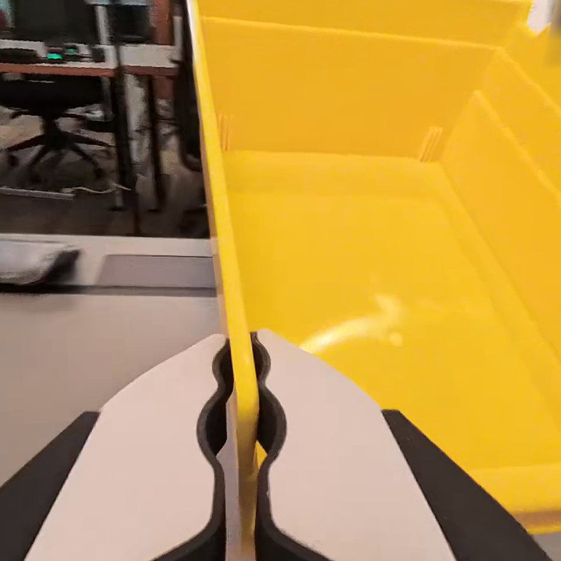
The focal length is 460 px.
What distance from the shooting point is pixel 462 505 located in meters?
0.07

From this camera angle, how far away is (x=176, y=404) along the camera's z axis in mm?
91

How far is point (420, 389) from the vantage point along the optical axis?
0.751 ft

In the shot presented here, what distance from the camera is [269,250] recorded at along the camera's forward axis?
0.28 m

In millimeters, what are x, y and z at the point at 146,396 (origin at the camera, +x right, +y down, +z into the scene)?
(-30, 26, 94)

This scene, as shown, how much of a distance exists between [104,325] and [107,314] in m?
0.03

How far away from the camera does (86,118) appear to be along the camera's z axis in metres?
3.42

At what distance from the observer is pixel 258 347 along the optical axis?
116mm

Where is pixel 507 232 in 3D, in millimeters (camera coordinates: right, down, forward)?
(138, -23, 310)

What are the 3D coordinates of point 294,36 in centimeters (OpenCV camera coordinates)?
(0.5, -13.9, 31.4)

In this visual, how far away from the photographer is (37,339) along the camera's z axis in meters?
0.52

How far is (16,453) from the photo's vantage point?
376mm

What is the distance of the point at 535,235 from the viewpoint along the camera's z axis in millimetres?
291

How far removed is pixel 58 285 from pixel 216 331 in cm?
24.0
